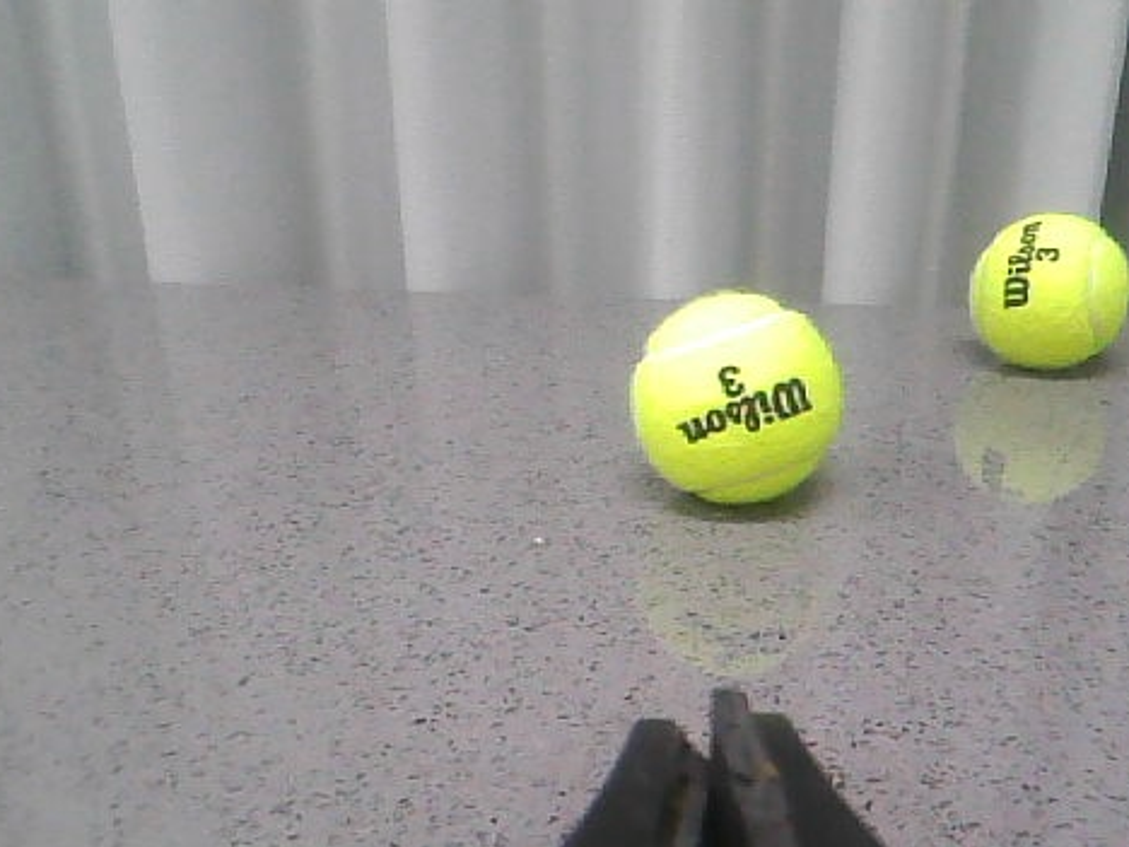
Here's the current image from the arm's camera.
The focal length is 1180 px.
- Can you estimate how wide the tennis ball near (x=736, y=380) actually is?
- about 6.4 cm
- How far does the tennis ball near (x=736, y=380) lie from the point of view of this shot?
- about 35.9 cm
